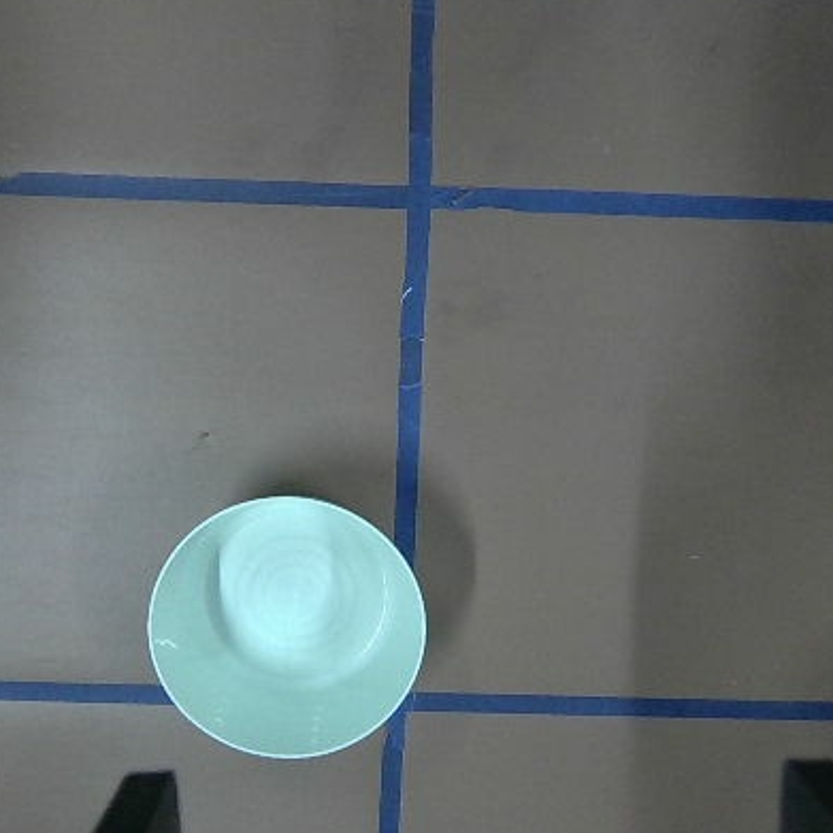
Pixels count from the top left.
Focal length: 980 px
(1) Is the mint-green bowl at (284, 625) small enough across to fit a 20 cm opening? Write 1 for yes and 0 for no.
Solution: 1
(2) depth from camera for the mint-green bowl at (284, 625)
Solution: 18.2 in
